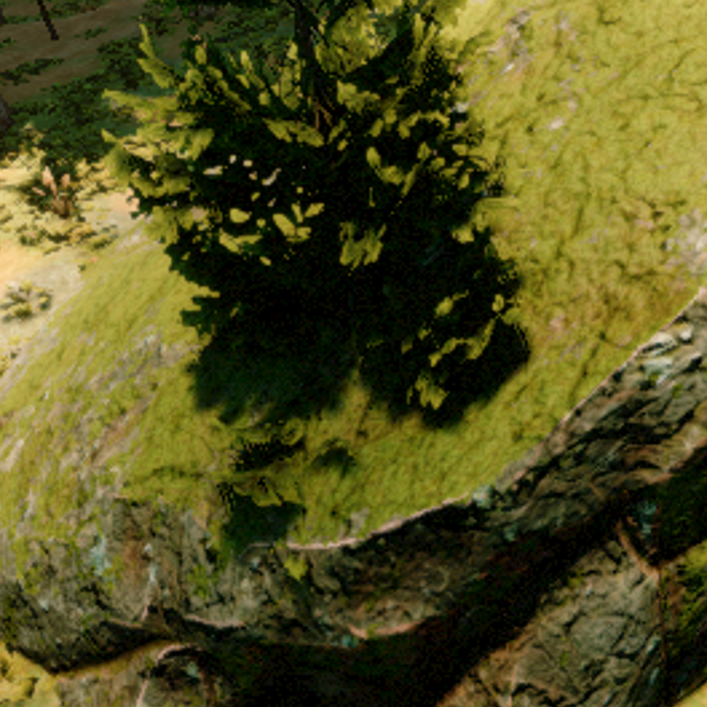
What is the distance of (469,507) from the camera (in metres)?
5.29

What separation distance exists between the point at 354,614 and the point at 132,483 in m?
2.42

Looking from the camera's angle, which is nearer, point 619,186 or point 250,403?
point 619,186

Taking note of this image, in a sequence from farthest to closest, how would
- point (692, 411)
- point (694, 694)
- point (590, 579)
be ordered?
point (694, 694) > point (590, 579) > point (692, 411)

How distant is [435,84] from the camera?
5262 mm

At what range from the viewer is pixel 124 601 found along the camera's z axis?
7236 mm

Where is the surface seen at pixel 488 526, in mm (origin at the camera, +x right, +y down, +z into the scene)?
(884, 1083, 5337)

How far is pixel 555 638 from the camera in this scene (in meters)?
5.92

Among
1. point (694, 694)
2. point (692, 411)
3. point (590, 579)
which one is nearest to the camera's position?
point (692, 411)

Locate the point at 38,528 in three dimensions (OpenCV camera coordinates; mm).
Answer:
(-2688, 1540, 8102)

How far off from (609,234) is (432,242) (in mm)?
1516

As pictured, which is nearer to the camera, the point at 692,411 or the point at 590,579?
the point at 692,411

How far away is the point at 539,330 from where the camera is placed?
225 inches

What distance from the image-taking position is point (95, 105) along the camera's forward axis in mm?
17934

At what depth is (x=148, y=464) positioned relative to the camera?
731 centimetres

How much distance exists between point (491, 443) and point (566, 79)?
10.9ft

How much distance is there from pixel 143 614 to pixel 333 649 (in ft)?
6.07

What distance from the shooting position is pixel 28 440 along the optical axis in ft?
29.8

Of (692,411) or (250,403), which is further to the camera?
(250,403)

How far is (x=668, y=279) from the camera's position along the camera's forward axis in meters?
5.24

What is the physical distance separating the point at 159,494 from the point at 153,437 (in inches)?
22.5

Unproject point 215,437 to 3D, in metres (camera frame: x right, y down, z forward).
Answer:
(-1.03, 0.66, 7.04)

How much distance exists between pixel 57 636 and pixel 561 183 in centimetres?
577
